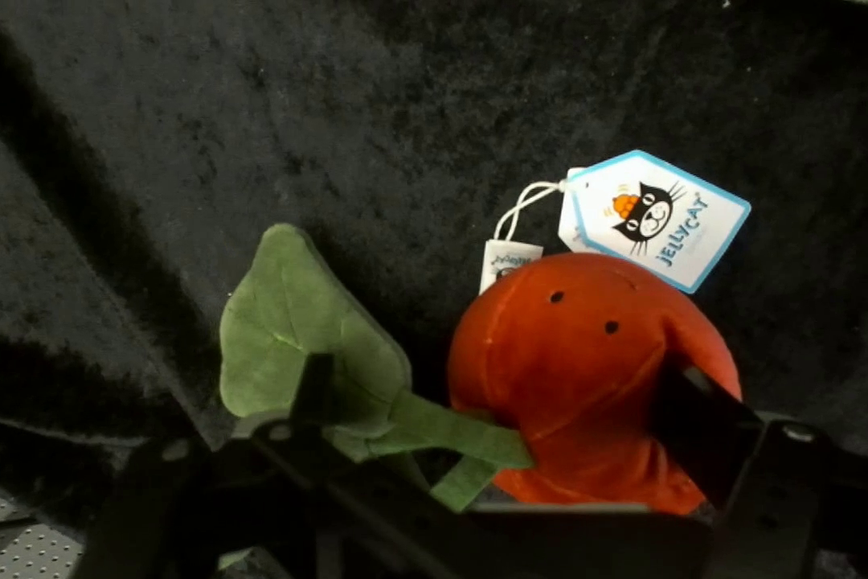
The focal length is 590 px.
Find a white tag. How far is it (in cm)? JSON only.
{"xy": [660, 219], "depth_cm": 18.8}
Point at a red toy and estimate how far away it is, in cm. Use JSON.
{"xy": [571, 330], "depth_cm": 15.8}
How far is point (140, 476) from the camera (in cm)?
10.1
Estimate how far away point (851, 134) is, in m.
0.169
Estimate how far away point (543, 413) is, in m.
0.156
